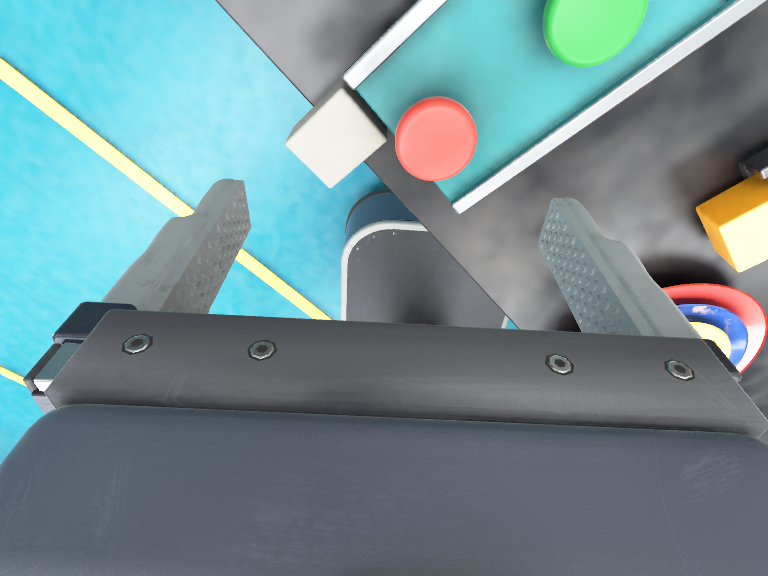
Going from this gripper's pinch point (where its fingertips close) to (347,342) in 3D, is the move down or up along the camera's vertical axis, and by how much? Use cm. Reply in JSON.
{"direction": "down", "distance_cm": 3.8}

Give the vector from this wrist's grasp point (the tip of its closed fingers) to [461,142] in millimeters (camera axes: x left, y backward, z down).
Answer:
(-36, -66, -49)

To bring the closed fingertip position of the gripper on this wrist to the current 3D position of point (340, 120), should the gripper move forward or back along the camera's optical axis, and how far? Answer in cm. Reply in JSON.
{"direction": "forward", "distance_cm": 9.0}

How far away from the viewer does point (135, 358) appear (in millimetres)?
69

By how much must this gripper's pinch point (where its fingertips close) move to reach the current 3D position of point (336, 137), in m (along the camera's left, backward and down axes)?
(0.033, -0.096, -0.062)

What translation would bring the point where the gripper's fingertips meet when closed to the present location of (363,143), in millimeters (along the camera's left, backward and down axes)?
(17, -98, -59)

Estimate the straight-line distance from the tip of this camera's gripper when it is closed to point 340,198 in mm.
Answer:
1130

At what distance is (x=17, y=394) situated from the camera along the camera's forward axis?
72.81 inches

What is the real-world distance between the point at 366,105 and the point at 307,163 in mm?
50

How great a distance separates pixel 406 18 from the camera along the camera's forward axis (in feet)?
0.69

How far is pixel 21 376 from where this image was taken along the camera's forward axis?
5.791 ft

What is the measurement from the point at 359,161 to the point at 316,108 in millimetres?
40

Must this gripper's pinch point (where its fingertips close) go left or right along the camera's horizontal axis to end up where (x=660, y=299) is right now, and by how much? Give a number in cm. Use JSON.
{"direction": "right", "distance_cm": 6.6}

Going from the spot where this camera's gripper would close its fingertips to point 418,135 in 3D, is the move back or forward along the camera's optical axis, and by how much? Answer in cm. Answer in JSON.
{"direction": "forward", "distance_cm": 6.4}

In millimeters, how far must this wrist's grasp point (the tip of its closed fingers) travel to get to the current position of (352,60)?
148

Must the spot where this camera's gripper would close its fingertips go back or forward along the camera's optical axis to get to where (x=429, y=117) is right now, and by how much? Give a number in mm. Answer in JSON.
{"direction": "forward", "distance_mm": 59}

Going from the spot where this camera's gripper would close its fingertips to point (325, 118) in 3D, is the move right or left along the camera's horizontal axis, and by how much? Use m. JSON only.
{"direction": "left", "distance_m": 0.039}

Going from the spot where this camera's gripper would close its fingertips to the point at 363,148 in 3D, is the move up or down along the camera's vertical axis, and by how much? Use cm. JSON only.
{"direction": "up", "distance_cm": 5.7}

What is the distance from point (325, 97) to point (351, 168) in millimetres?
44

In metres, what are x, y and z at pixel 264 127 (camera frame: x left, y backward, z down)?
(0.315, -1.133, -0.424)
